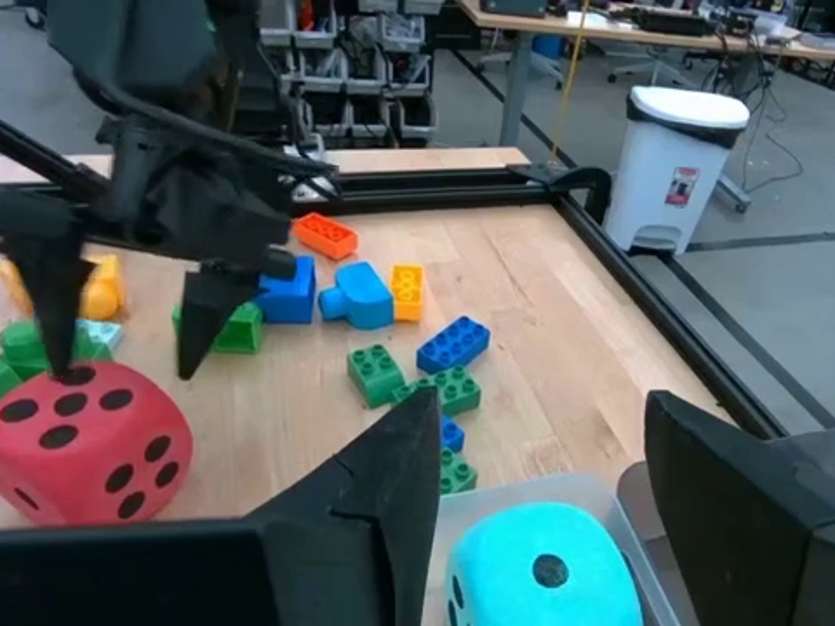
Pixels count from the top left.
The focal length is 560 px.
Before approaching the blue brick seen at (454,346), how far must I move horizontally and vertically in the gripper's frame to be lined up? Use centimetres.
4.5 cm left, 13.7 cm down
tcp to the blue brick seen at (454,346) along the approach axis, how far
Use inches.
13.5 in
